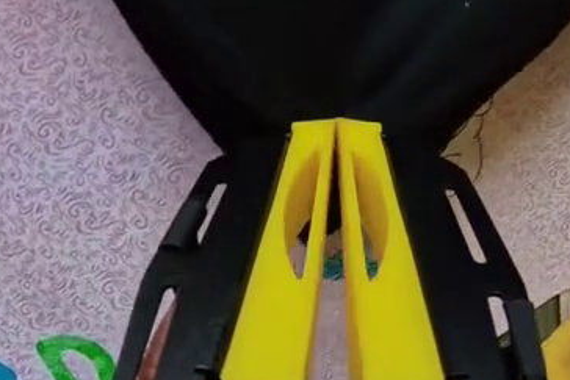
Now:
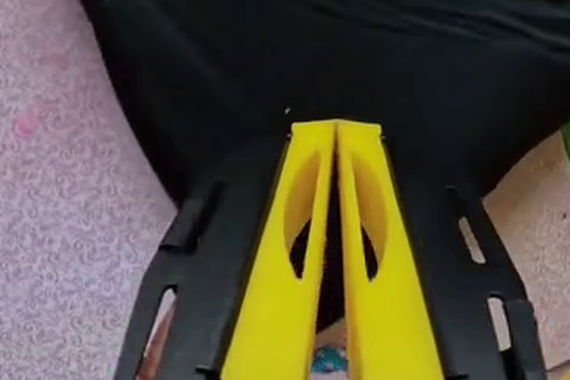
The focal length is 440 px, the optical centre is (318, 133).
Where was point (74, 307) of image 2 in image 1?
[42, 209]
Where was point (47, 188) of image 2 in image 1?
[4, 65]
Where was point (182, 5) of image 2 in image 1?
out of view
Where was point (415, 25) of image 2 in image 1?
out of view
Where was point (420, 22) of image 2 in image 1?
out of view
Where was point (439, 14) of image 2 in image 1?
out of view
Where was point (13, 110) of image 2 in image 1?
out of view
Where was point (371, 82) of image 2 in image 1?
out of view
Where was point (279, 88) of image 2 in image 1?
out of view
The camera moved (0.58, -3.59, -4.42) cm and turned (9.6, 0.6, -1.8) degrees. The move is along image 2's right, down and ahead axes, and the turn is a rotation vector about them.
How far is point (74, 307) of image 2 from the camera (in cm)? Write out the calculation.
In image 1: (42, 209)
Lens distortion: too large to triangulate
Depth by eye ≈ 20.3 cm
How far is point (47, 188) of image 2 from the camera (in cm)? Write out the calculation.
In image 1: (4, 65)
Lens distortion: too large to triangulate
Depth by eye ≈ 20.8 cm
